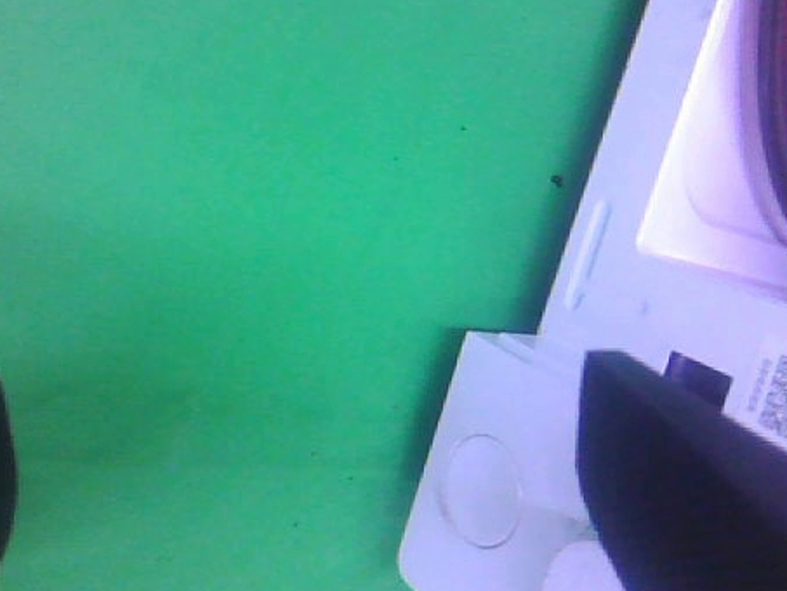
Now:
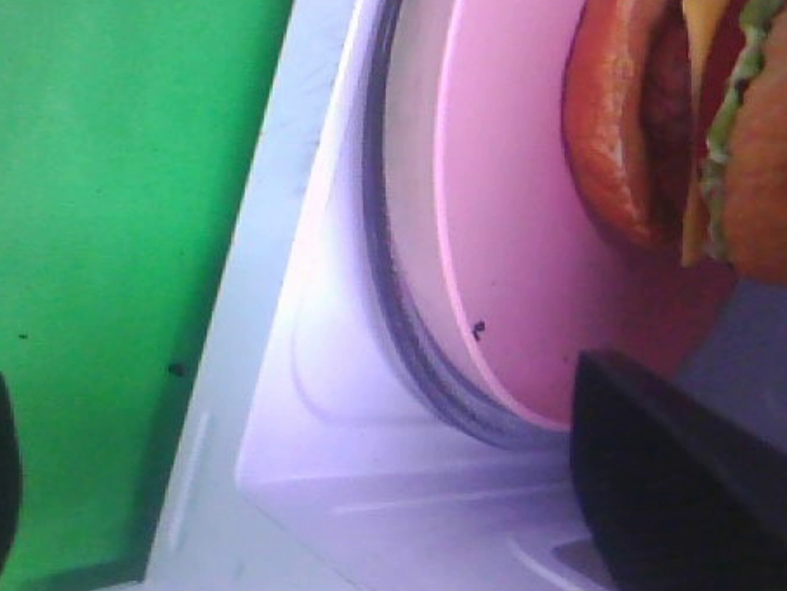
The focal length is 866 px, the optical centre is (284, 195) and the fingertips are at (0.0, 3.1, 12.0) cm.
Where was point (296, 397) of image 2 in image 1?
[684, 194]
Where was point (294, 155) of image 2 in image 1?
out of view
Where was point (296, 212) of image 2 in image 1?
[701, 32]
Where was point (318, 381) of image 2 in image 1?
[698, 186]
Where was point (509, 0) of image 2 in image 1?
out of view
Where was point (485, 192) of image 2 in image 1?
out of view
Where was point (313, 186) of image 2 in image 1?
[719, 9]
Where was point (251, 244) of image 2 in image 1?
[650, 65]
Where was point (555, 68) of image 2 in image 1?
out of view
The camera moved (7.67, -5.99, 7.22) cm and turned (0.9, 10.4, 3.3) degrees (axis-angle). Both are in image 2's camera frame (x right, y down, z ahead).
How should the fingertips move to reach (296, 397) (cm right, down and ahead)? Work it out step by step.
In image 1: (684, 194)
Lens distortion: small
Corrected for the turn = (684, 194) rotated by (-0.9, -10.4, -3.3) degrees = (506, 190)
Parallax in x = 506 − 296 = 210 px
Pixels from centre = 506 − 284 = 222 px
Depth = (focal length × move right − pixels from centre × move ahead) / parallax = (866 × 7.67 − 222 × 7.22) / 210 = (6642.22 − 1602.84) / 210 = 5039.38 / 210 = 24.0 cm
Right of the camera = (x − centre x) × depth / focal length = (296 − 284) × 24.0 / 866 = 0.3 cm
Down from the camera = (y − centre y) × depth / focal length = (397 − 195) × 24.0 / 866 = 5.6 cm
From the fingertips = (right, down, depth) − fingertips = (0.3, 5.6, 24.0) − (0.0, 3.1, 12.0) = (0.3, 2.5, 12.0) cm
Would the fingertips close on that exact spot? no
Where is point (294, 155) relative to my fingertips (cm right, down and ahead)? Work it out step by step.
In image 1: out of view, so can't triangulate
Depth by eye ≈ 24.4 cm
Right of the camera = (x − centre x) × depth / focal length = (294 − 284) × 24.4 / 866 = 0.3 cm
Down from the camera = (y − centre y) × depth / focal length = (155 − 195) × 24.4 / 866 = -1.1 cm
From the fingertips = (right, down, depth) − fingertips = (0.3, -1.1, 24.4) − (0.0, 3.1, 12.0) = (0.3, -4.2, 12.4) cm
Would the fingertips close on that exact spot? no
